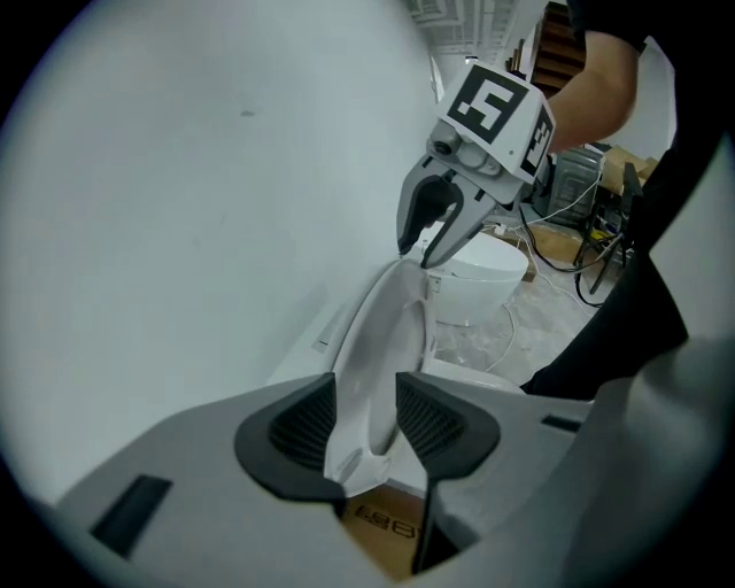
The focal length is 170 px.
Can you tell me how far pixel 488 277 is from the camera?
0.703 metres

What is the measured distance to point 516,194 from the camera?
0.109 metres

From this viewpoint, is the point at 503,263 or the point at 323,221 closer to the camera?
the point at 323,221

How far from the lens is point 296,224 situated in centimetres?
32.4

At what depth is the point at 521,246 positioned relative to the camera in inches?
51.66

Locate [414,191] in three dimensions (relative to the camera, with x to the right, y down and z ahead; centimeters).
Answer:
(5.3, -11.7, 18.1)

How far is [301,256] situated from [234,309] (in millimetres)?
168

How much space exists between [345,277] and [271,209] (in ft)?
0.886

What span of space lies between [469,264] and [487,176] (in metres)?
0.686

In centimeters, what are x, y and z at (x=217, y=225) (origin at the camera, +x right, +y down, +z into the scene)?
(-22.0, -9.7, 19.7)

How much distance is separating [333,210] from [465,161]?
13.71 inches

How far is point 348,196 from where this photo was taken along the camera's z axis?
0.450 m

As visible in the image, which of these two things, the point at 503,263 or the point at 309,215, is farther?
the point at 503,263

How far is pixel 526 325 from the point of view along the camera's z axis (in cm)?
89.8

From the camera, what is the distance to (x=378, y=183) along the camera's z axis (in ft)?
1.895

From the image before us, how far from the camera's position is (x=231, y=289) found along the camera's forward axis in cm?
23.4

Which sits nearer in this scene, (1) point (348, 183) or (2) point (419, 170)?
(2) point (419, 170)
